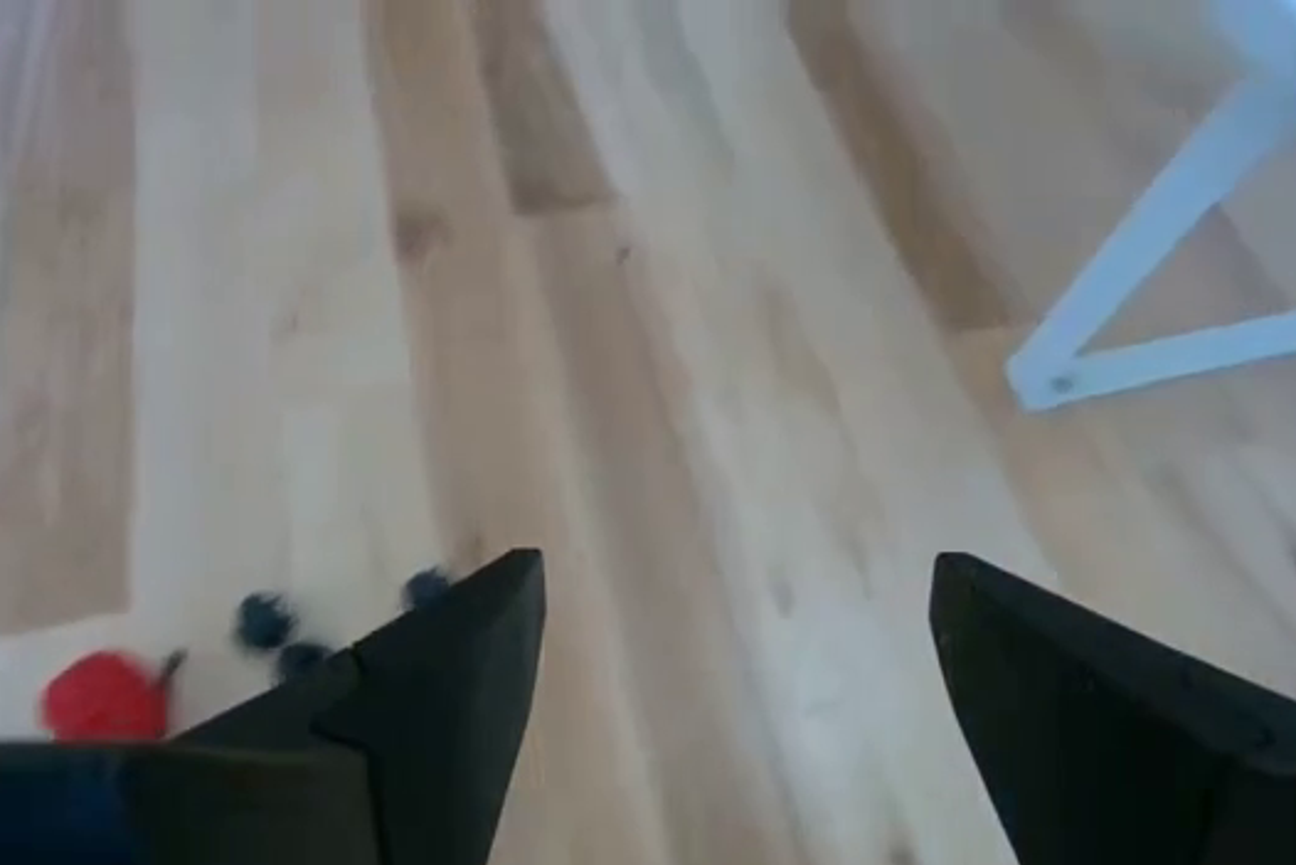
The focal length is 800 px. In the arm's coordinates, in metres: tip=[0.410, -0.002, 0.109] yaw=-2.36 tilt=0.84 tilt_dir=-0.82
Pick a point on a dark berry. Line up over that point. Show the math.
Dark berry: at (264, 619)
Where the gripper would land: (692, 718)
Gap right in the image ≈ -0.115 m
Gap up in the image ≈ 0.024 m
Image right, in the arm's axes = (cos(yaw), sin(yaw)) = (cos(-2.36), sin(-2.36)) = (-0.710, -0.704)
Image up, in the arm's axes = (-sin(yaw), cos(yaw)) = (0.704, -0.710)
Move = gap right · image right + gap up · image up = -0.115 · (-0.710, -0.704) + 0.024 · (0.704, -0.710) = (0.099, 0.064) m
Goal = tip + move = (0.410, -0.002) + (0.099, 0.064) = (0.509, 0.062) m
Distance to move = √(0.099² + 0.064²) = 0.118 m
Lined up already (within 0.02 m)? 0.118 ≥ 0.02, so no
